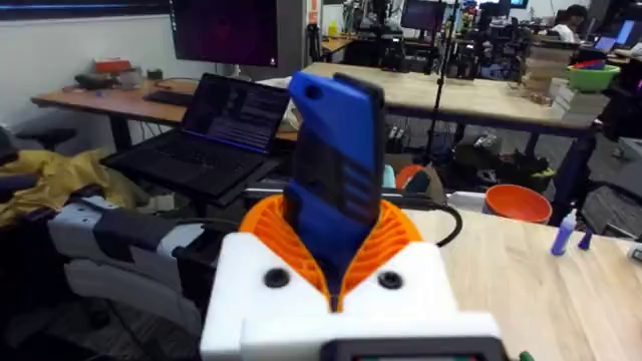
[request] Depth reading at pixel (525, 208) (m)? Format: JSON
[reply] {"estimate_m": 0.96}
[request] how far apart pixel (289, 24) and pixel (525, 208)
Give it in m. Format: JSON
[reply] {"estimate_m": 2.22}
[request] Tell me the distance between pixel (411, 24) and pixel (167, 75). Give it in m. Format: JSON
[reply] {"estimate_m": 3.29}
